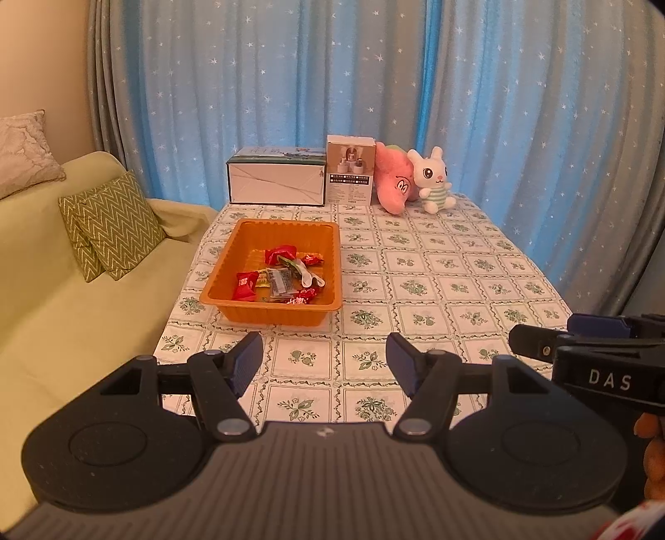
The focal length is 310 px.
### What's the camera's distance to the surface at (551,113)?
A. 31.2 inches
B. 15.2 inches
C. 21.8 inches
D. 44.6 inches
A

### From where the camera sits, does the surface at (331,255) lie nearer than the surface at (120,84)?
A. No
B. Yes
B

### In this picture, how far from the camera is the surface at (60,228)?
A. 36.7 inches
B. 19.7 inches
A

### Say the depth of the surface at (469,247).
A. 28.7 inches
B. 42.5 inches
A

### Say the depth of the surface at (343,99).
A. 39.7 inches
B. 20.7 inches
A

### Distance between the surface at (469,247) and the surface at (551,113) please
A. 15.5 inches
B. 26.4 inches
B

